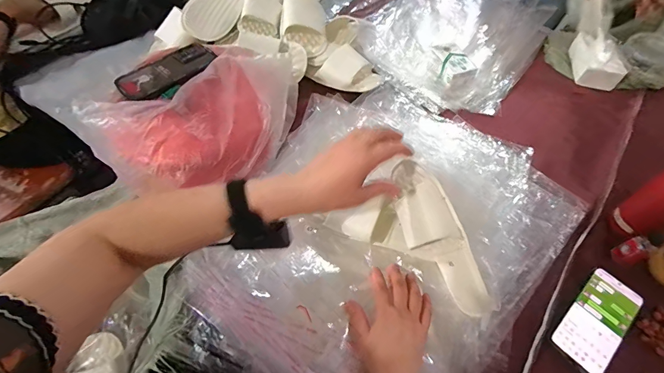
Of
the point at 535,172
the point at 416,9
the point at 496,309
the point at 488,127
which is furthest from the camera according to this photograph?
the point at 416,9

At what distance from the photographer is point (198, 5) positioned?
792mm

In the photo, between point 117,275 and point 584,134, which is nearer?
point 117,275

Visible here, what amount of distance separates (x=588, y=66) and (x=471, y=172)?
0.439 m

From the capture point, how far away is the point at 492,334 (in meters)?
0.471

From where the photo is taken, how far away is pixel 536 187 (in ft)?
2.008

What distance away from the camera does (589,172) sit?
0.637 metres

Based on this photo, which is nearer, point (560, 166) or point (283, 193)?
point (283, 193)

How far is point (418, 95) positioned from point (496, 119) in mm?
178

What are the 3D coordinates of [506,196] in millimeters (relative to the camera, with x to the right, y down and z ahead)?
(312, 17, 584)

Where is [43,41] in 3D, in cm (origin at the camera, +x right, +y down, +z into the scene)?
(-68.1, -34.2, 82.9)

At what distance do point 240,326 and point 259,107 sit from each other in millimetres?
331

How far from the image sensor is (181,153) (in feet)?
1.695

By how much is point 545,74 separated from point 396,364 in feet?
2.535

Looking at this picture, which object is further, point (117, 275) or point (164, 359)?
point (164, 359)

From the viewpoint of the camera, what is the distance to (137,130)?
19.78 inches

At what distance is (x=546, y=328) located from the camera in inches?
18.72

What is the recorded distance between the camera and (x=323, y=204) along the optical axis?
377mm

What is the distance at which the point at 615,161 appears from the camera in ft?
2.136

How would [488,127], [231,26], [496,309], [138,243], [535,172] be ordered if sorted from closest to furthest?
[138,243] < [496,309] < [535,172] < [488,127] < [231,26]

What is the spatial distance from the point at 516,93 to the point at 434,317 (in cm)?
56.2

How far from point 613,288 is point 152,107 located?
760mm

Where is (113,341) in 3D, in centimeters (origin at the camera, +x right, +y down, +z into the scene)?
(-45.7, 32.5, 72.7)
